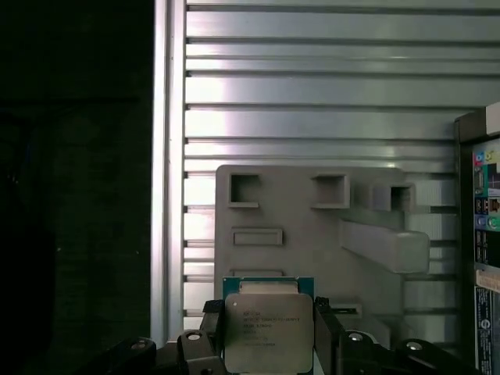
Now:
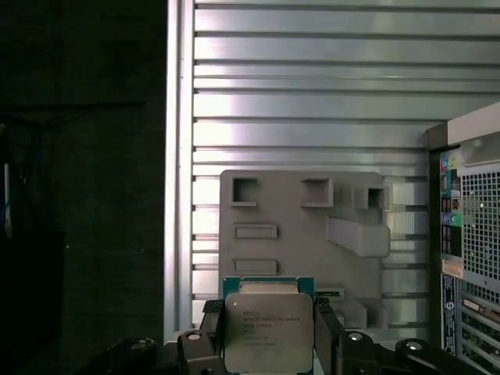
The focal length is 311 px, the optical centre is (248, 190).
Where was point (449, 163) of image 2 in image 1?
[486, 157]
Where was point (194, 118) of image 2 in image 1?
[185, 105]
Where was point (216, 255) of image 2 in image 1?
[212, 264]
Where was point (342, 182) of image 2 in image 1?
[358, 179]
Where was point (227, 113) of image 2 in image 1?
[224, 99]
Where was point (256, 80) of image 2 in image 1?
[258, 61]
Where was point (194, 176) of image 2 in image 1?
[185, 173]
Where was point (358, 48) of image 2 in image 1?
[376, 25]
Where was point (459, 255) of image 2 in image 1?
[498, 266]
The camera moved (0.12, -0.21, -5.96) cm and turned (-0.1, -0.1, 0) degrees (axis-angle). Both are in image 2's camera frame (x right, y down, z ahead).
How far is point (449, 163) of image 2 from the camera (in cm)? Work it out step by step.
Match in image 1: (486, 157)
Lens distortion: small
With the camera's turn undone = (486, 157) rotated by (0.1, 0.1, 0) degrees = (487, 156)
Parallax in x = 487 - 449 = 38 px
Pixels from centre = 487 - 248 = 239 px
Depth = (focal length * move right - pixels from centre * move ahead) / parallax = (311 * 0.12 - 239 * (-5.96)) / 38 = (37.32 - (-1424.44)) / 38 = 1461.76 / 38 = 38.5 cm
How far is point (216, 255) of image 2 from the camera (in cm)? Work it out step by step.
Match in image 1: (212, 264)
Lens distortion: small
With the camera's turn undone = (212, 264) rotated by (0.1, 0.1, 0) degrees = (213, 263)
Parallax in y = 263 - 255 = 8 px, too small to triangulate
Depth by eye ≈ 41.8 cm
